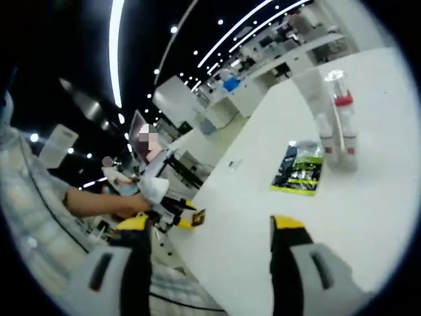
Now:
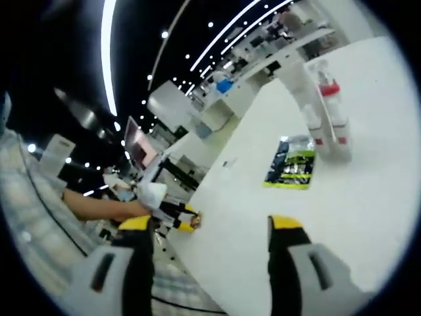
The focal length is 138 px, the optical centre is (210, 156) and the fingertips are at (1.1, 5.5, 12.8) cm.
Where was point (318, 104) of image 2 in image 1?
[330, 113]
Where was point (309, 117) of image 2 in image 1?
[321, 126]
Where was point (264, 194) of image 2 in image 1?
[271, 197]
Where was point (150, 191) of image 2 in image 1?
[152, 186]
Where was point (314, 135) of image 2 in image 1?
[325, 143]
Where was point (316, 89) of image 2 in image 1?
[331, 99]
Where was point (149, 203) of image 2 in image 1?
[151, 197]
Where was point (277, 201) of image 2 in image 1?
[284, 205]
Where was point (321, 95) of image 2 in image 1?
[334, 105]
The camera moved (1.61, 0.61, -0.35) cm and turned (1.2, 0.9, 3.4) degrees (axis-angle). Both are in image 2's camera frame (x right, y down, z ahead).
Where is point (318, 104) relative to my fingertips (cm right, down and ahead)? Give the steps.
Same point in image 1: (330, 113)
Lens distortion: too large to triangulate
Estimated depth ≈ 15.9 cm
Right of the camera ≈ 17.1 cm
Down from the camera ≈ -8.4 cm
From the fingertips = (right, down, depth) − fingertips = (17.1, -8.4, 15.9) − (1.1, 5.5, 12.8) = (16.0, -13.9, 3.1) cm
Would the fingertips close on that exact spot? no
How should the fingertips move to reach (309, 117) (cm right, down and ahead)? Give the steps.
Same point in image 1: (321, 126)
Lens distortion: too large to triangulate
Estimated depth ≈ 17.2 cm
Right of the camera ≈ 15.7 cm
Down from the camera ≈ -6.3 cm
From the fingertips = (right, down, depth) − fingertips = (15.7, -6.3, 17.2) − (1.1, 5.5, 12.8) = (14.6, -11.8, 4.4) cm
Would the fingertips close on that exact spot? no
